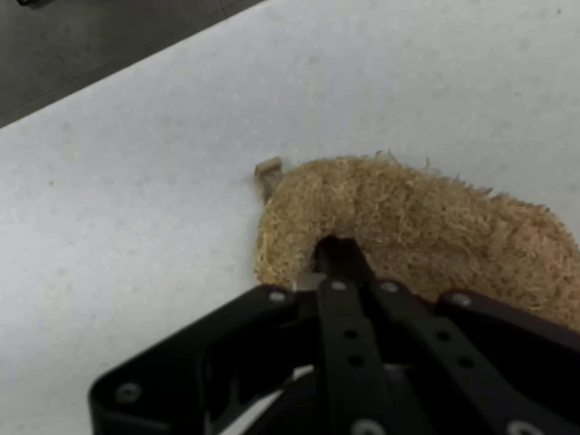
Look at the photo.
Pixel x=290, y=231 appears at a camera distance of 16 centimeters.
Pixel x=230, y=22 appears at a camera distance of 15 centimeters.
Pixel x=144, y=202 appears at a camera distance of 17 centimeters.
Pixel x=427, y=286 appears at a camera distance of 17 centimeters.
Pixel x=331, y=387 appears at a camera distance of 8 centimeters.
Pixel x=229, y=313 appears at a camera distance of 11 centimeters.
